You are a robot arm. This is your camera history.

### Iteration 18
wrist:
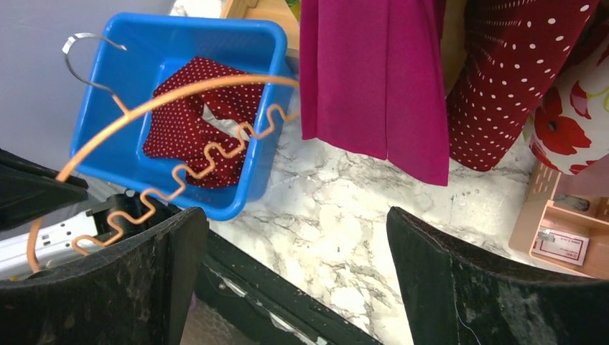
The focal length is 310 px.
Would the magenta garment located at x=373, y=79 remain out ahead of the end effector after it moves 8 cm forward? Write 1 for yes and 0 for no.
1
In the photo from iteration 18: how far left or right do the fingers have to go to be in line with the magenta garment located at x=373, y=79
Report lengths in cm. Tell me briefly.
Just about 5.4 cm right.

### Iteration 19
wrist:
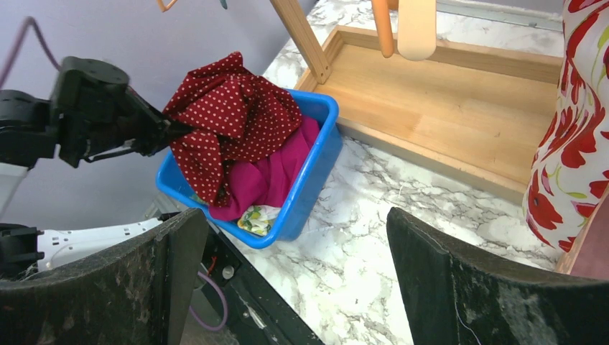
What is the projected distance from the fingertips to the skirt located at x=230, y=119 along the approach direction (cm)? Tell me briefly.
32.9 cm.
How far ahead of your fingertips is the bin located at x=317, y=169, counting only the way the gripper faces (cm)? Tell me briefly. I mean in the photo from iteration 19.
The bin located at x=317, y=169: 30.6 cm.
